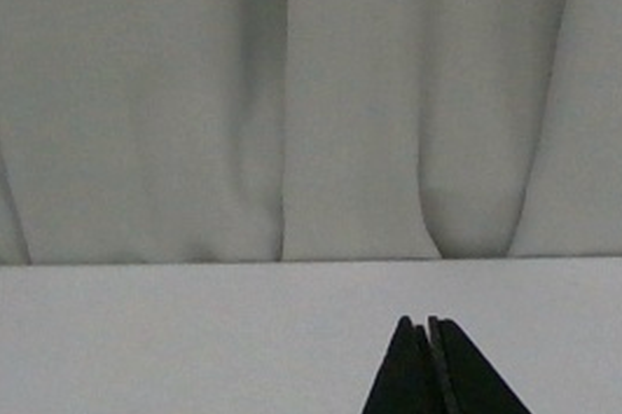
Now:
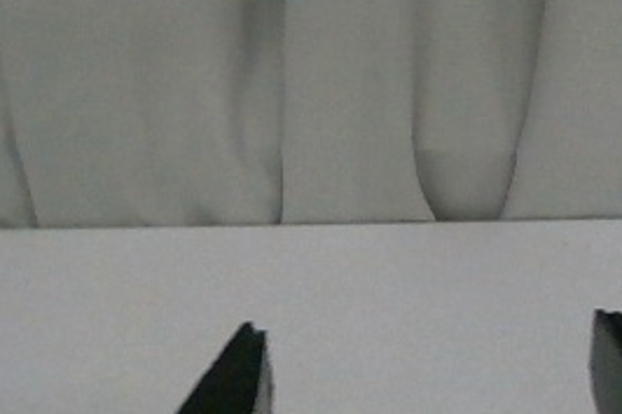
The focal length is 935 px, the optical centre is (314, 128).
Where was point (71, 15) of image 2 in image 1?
[64, 49]
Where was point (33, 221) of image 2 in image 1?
[26, 257]
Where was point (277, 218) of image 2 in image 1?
[277, 256]
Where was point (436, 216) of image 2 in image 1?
[441, 254]
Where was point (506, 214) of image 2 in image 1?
[513, 251]
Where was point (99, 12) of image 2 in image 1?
[93, 47]
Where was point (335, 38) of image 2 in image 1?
[340, 74]
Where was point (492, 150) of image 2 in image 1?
[501, 187]
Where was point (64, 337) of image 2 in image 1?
[55, 382]
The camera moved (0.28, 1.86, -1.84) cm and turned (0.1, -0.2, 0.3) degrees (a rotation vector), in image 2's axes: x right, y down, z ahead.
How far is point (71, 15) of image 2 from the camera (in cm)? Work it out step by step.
Match in image 1: (64, 49)
Lens distortion: small
With the camera's turn undone = (64, 49) rotated by (-0.1, 0.2, -0.3) degrees = (67, 52)
Shift in y = 52 - 15 = 37 px
Pixels from centre = 52 - 128 = -76 px
Depth = (focal length · move down - pixels from centre · move ahead) / shift = (935 · 1.86 - (-76) · (-1.84)) / 37 = (1739.1 - 139.84) / 37 = 1599.26 / 37 = 43.2 cm
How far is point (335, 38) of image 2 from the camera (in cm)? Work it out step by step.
Match in image 1: (340, 74)
Lens distortion: small
With the camera's turn undone = (340, 74) rotated by (-0.1, 0.2, -0.3) degrees = (343, 75)
Shift in y = 75 - 38 = 37 px
Pixels from centre = 75 - 128 = -53 px
Depth = (focal length · move down - pixels from centre · move ahead) / shift = (935 · 1.86 - (-53) · (-1.84)) / 37 = (1739.1 - 97.52) / 37 = 1641.58 / 37 = 44.4 cm
